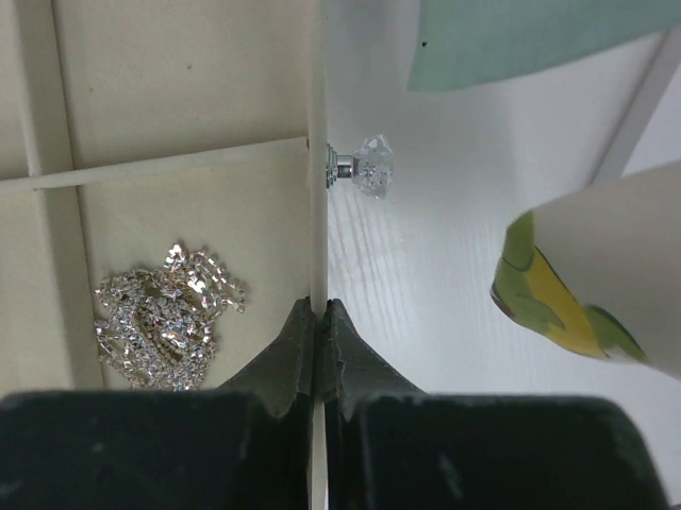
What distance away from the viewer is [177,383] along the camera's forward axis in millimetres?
157

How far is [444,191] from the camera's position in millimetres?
248

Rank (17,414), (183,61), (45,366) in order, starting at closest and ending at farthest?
(17,414) → (183,61) → (45,366)

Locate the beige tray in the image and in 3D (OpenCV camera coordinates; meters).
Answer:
[142, 86], at (-0.060, -0.051, 0.136)

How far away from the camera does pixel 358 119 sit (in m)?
0.23

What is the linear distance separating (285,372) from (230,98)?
88mm

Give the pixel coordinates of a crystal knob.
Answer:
(366, 166)

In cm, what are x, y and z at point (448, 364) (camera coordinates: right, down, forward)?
(6.3, 6.4, 27.0)

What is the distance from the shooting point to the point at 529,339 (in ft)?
0.90

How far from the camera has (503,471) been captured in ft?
0.10

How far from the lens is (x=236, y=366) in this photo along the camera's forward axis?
15.7 cm

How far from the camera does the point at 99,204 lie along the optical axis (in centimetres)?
14.5

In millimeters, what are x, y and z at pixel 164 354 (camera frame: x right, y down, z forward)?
(-60, 34, 154)

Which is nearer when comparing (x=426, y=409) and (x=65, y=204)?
(x=426, y=409)

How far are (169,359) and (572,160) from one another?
0.23 metres

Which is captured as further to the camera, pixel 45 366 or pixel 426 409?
pixel 45 366

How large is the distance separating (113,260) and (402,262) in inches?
5.94

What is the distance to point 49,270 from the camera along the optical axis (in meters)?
0.14

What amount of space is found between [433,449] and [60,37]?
0.515ft
